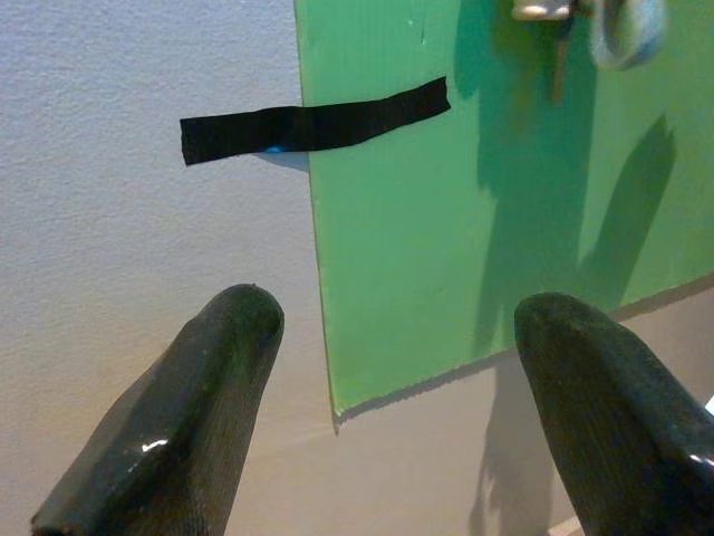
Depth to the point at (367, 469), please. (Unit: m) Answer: 0.352 m
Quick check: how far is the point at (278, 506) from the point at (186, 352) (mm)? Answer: 302 mm
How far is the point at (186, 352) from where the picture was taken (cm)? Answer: 6.9 cm
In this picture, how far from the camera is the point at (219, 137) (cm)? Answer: 18.3 cm
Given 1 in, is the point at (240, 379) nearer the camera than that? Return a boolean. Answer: false
